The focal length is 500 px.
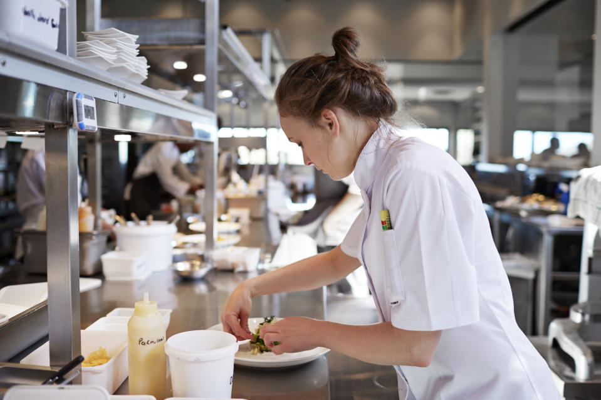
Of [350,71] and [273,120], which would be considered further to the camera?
[273,120]

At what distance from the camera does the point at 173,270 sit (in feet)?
7.06

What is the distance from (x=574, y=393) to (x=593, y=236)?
858 mm

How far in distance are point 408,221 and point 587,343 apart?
2288 mm

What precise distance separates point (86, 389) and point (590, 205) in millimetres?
2288

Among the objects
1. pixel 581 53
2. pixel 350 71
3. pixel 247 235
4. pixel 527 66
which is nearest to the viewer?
pixel 350 71

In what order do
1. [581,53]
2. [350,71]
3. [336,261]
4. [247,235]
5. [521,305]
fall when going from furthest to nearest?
[581,53] > [521,305] > [247,235] > [336,261] > [350,71]

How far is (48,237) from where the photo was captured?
0.89m

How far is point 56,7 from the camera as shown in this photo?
788 millimetres

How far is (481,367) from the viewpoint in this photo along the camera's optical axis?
102cm

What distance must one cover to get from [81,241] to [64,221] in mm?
1224

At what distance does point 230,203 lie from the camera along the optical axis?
407 cm

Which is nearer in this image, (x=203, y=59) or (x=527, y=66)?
(x=203, y=59)

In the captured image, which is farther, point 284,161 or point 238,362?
point 284,161

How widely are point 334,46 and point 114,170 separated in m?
6.08

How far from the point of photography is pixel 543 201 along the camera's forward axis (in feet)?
17.7

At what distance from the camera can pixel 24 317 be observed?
1.16 meters

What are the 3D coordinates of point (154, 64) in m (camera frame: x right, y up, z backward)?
(-0.66, 0.61, -2.26)

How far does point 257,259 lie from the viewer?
2240mm

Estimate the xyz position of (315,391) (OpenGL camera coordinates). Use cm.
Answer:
(3, -41, -108)

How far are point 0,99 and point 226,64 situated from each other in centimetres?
213

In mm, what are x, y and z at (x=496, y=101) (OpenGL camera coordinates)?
(2962, 1486, -7570)

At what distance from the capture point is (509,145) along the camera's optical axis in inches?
297
